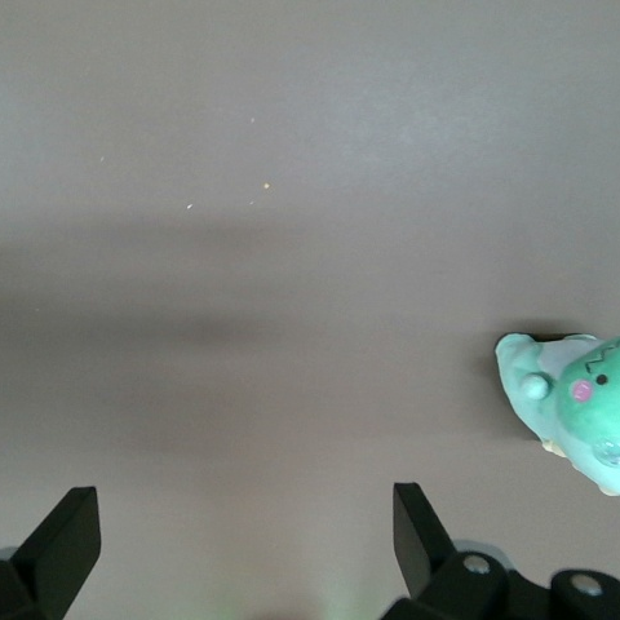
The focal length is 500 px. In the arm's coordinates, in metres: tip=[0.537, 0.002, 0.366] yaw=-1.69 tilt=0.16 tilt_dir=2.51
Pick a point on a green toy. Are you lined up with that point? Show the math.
Green toy: at (605, 403)
Where the gripper would land: (293, 277)
Error right in the picture ~ 0.240 m
Error up in the picture ~ -0.066 m
Picture right, in the arm's axes = (cos(yaw), sin(yaw)) = (cos(-1.69), sin(-1.69)) = (-0.119, -0.993)
Picture up, in the arm's axes = (-sin(yaw), cos(yaw)) = (0.993, -0.119)
Move = error right * picture right + error up * picture up = 0.240 * (-0.119, -0.993) + (-0.066) * (0.993, -0.119) = (-0.094, -0.230) m
Target = tip + move = (0.537, 0.002) + (-0.094, -0.230) = (0.443, -0.228) m
Distance to move = sqrt((-0.094)**2 + (-0.230)**2) = 0.248 m
Lined up (within 0.02 m)? 0.248 >= 0.02, so no
